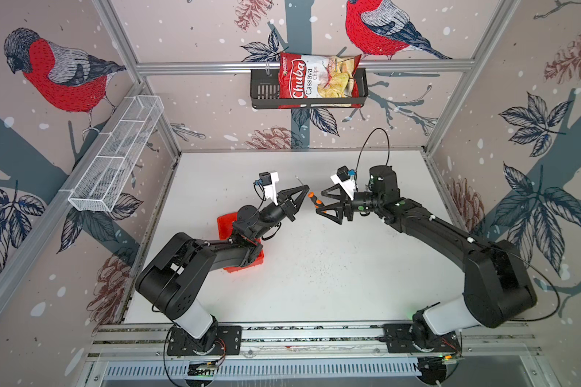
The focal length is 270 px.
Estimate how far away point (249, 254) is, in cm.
67.4
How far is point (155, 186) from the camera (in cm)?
115.3
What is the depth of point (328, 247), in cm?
92.6
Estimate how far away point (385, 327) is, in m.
0.76
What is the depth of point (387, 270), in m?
0.89
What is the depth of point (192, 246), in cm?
52.5
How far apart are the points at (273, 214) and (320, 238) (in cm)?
30.5
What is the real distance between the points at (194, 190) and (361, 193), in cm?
69.7
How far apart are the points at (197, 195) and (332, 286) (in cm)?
62.9
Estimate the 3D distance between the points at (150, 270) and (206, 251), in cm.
10.1
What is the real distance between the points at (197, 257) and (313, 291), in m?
0.48
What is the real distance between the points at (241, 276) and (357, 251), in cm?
40.5
